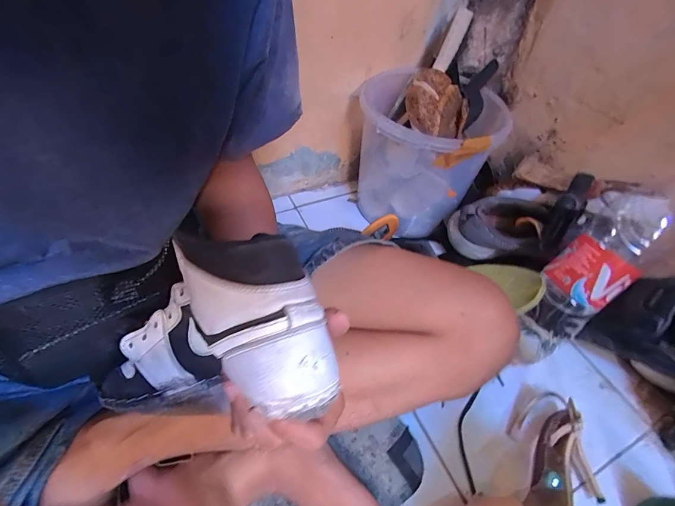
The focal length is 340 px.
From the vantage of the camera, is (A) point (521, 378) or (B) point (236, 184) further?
(A) point (521, 378)

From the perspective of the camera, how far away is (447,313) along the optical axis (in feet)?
1.087

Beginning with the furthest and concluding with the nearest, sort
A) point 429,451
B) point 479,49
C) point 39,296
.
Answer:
point 479,49 → point 429,451 → point 39,296

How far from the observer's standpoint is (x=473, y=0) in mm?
604

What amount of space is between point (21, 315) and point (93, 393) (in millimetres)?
142

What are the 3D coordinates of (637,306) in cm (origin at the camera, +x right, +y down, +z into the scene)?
(35.0, 6.2, 39.9)

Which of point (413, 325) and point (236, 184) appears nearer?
point (413, 325)

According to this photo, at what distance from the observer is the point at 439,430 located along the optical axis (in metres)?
0.457

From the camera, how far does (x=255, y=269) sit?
0.654 ft

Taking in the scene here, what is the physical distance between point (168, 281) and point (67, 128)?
19.6 centimetres

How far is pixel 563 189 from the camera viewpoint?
1.754 feet

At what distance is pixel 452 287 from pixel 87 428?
1.237 feet

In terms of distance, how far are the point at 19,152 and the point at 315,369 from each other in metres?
0.207

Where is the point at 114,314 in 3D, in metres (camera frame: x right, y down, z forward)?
(-0.196, 0.054, 0.301)

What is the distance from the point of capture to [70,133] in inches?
8.12

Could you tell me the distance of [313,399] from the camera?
0.644 ft

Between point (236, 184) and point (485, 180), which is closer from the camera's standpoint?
point (236, 184)

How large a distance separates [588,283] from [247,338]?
42.6cm

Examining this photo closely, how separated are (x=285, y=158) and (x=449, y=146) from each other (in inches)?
12.41

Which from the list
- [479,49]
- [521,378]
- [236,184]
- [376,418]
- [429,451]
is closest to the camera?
[376,418]

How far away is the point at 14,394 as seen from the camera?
309 millimetres

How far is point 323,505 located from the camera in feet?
1.080

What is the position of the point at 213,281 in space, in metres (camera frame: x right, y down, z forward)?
(-0.074, 0.017, 0.204)
